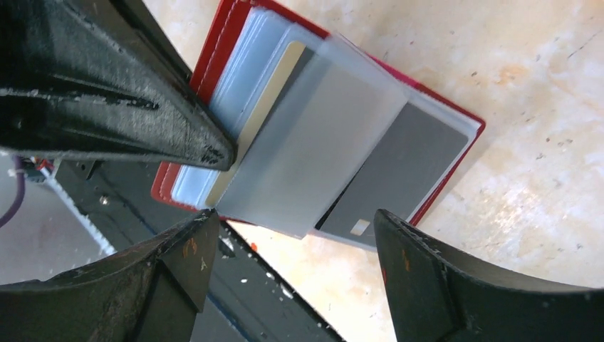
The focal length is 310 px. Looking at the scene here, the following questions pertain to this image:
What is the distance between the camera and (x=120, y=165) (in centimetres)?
29.9

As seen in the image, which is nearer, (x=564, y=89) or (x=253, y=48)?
(x=253, y=48)

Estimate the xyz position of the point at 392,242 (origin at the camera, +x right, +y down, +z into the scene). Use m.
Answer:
(0.034, 0.026, 0.116)

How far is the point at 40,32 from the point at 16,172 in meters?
0.367

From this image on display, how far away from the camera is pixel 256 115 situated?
0.121 metres

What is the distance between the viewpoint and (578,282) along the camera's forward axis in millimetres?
174

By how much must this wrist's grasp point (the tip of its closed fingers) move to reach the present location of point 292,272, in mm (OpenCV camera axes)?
(-4, 59, 96)

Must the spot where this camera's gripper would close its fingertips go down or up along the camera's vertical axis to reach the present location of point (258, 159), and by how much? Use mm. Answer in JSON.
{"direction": "up", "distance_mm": 26}

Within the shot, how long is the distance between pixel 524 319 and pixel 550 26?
0.185 metres

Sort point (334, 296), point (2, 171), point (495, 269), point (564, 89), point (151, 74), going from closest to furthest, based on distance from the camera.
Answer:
point (495, 269) < point (151, 74) < point (564, 89) < point (334, 296) < point (2, 171)

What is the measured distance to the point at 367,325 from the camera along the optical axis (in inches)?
8.91

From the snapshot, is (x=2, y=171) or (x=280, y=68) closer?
(x=280, y=68)

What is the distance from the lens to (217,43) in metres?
0.106

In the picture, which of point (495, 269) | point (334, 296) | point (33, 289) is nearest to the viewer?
point (33, 289)

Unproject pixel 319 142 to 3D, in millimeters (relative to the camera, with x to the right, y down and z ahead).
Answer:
(8, -14, 135)

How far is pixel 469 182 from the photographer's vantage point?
7.48 inches

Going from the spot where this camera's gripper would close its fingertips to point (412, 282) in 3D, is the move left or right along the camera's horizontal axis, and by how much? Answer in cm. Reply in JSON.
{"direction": "right", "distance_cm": 3.9}

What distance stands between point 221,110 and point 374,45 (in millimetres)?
129

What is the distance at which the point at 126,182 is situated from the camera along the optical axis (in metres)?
0.299

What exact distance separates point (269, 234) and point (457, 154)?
0.493 ft

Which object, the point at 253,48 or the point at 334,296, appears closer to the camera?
the point at 253,48

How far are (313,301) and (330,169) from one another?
0.461 ft

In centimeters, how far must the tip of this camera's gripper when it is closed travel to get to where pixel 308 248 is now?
9.6

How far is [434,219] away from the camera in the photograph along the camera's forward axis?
0.200m

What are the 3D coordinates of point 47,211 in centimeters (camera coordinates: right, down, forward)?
(-29.5, 4.4, 35.2)

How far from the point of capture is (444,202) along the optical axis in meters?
0.196

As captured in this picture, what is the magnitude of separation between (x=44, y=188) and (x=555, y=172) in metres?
0.475
